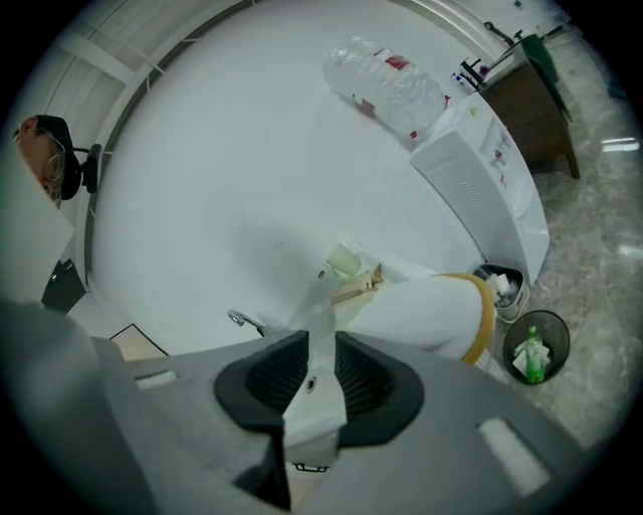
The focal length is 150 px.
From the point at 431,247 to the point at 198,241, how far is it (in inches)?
39.81

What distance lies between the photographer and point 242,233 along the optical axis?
0.551m

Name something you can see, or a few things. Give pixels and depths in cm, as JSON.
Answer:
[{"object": "flat white strip", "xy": [319, 333], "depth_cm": 50.2}]

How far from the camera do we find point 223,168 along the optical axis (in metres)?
0.499

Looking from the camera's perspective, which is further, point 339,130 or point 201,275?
point 201,275

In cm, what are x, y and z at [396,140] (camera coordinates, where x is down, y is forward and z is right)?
(-46.8, 49.1, 29.5)

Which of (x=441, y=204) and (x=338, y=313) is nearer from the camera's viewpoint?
(x=338, y=313)

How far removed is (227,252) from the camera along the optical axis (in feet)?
1.853

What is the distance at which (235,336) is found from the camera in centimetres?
64.6

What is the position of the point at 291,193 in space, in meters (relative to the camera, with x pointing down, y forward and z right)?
(-0.229, 0.528, -0.115)

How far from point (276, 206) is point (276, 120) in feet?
1.182

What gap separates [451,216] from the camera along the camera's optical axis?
0.548 m

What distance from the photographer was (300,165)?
508 mm

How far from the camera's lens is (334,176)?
0.519m

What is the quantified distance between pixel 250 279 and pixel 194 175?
526mm

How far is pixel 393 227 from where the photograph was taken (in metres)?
0.556

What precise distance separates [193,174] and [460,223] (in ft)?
4.014
